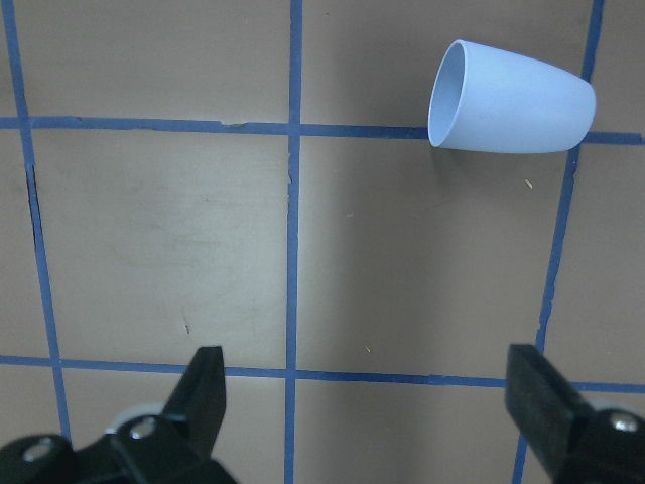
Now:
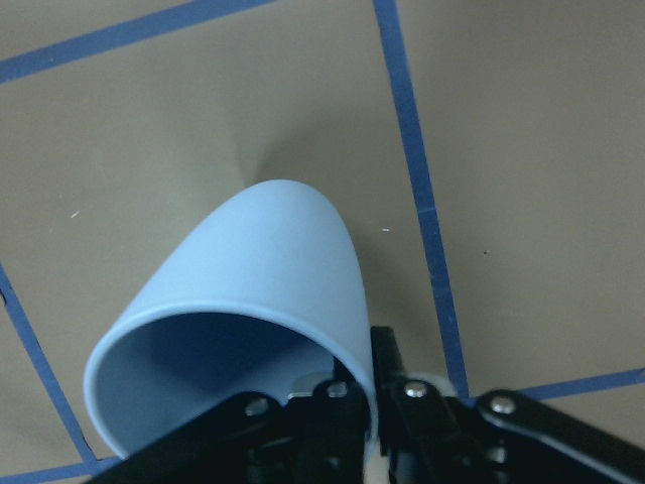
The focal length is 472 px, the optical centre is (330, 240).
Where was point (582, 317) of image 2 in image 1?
[381, 78]
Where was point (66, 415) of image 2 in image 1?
[15, 71]
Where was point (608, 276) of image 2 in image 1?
[400, 52]
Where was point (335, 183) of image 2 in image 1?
out of view
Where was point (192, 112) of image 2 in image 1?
out of view
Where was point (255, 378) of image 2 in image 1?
out of view
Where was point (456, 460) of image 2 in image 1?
on the gripper
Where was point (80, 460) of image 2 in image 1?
[15, 112]
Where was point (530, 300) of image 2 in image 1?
[351, 57]
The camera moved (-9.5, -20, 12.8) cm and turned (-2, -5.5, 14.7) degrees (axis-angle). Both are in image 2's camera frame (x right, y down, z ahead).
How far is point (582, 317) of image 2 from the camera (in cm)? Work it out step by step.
In image 1: (381, 78)
Lens distortion: small
With the camera's turn undone = (381, 78) rotated by (2, 5.5, -14.7) degrees = (382, 44)
Shift in y = 44 - 317 = -273 px
Pixels from centre = 44 - 240 = -196 px
Depth = (focal length * move down - pixels from centre * move ahead) / shift = (472 * (-20) - (-196) * 12.8) / (-273) = (-9440 - (-2508.8)) / (-273) = -6931.2 / (-273) = 25.4 cm
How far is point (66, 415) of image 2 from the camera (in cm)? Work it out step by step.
In image 1: (15, 71)
Lens distortion: small
With the camera's turn undone = (15, 71) rotated by (2, 5.5, -14.7) degrees = (42, 139)
Shift in y = 139 - 415 = -276 px
Pixels from centre = 139 - 240 = -101 px
Depth = (focal length * move down - pixels from centre * move ahead) / shift = (472 * (-20) - (-101) * 12.8) / (-276) = (-9440 - (-1292.8)) / (-276) = -8147.2 / (-276) = 29.5 cm
